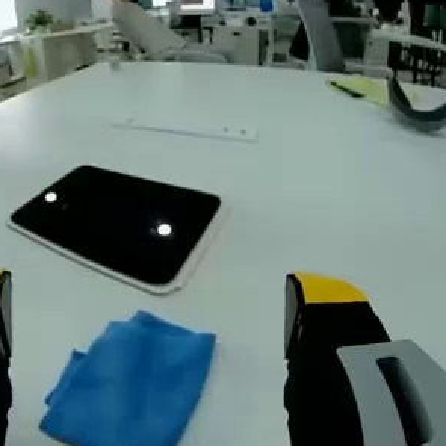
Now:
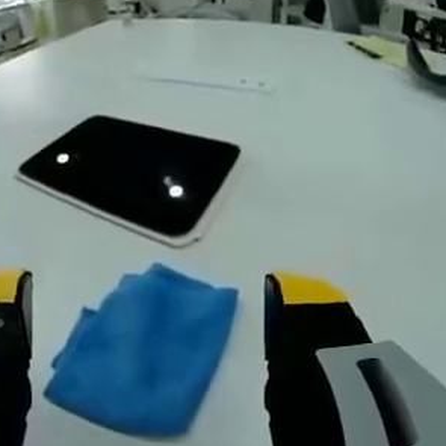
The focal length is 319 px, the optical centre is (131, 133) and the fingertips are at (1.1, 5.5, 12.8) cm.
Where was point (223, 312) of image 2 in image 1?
[201, 355]
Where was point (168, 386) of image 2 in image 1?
[152, 420]
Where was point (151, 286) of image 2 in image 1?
[136, 332]
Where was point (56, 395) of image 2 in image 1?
[50, 428]
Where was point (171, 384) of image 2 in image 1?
[155, 419]
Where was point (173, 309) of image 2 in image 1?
[156, 352]
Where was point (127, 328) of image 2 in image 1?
[114, 369]
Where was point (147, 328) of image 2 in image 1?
[132, 370]
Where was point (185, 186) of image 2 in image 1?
[173, 229]
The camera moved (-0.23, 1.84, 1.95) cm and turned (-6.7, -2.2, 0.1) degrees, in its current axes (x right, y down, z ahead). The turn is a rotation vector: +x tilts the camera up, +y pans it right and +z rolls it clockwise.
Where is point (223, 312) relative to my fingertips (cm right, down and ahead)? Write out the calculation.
Match in image 1: (201, 355)
Lens distortion: too large to triangulate
Depth by eye ≈ 18.1 cm
Right of the camera ≈ 6.0 cm
Down from the camera ≈ 11.8 cm
Offset = (right, down, depth) - fingertips = (6.0, 11.8, 18.1) - (1.1, 5.5, 12.8) = (4.9, 6.3, 5.3) cm
Between the fingers? no
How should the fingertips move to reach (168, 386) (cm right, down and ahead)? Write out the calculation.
Match in image 1: (152, 420)
Lens distortion: too large to triangulate
Depth by eye ≈ 14.3 cm
Right of the camera ≈ 2.2 cm
Down from the camera ≈ 14.9 cm
Offset = (right, down, depth) - fingertips = (2.2, 14.9, 14.3) - (1.1, 5.5, 12.8) = (1.1, 9.4, 1.5) cm
Between the fingers? no
